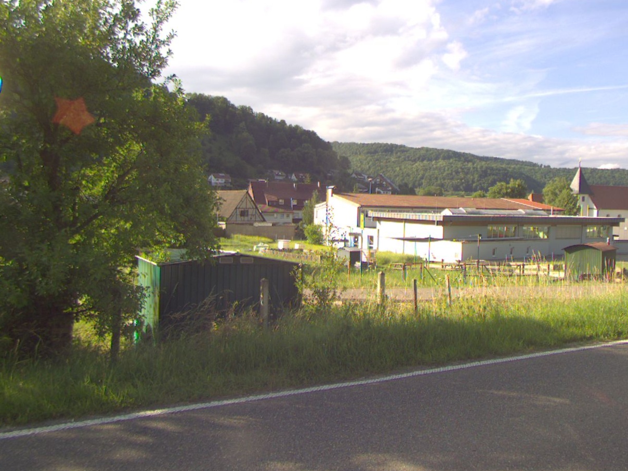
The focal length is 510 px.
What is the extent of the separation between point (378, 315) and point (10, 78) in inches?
213

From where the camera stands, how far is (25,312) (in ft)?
20.6

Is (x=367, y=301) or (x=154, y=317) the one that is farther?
(x=367, y=301)

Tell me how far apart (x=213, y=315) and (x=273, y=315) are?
46.5 inches

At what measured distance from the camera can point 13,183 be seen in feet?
18.5

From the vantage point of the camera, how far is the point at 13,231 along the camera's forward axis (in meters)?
5.32

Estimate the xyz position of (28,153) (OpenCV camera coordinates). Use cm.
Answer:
(-375, -104, 667)

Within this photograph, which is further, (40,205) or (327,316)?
(327,316)

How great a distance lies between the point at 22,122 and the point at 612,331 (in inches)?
341

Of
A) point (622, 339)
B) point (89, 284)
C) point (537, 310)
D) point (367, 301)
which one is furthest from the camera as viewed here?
point (367, 301)

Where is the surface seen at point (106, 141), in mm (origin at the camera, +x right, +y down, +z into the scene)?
(-2545, -1109, 6230)

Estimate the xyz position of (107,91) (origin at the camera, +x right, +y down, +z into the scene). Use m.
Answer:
(-2.54, -1.70, 6.24)

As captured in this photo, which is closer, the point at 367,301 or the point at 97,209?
the point at 97,209

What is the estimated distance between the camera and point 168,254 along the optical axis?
8785 millimetres

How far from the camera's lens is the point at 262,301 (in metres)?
7.84

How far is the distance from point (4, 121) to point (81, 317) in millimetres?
2433

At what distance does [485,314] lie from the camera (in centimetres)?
777

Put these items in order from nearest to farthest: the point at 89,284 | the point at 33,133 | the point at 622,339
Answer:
the point at 89,284 → the point at 33,133 → the point at 622,339

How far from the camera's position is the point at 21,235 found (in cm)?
543

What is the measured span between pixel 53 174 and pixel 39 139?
433 mm

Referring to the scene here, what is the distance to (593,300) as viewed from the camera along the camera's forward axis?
9141 millimetres

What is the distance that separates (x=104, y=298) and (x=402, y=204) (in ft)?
237

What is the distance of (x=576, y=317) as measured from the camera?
8124mm
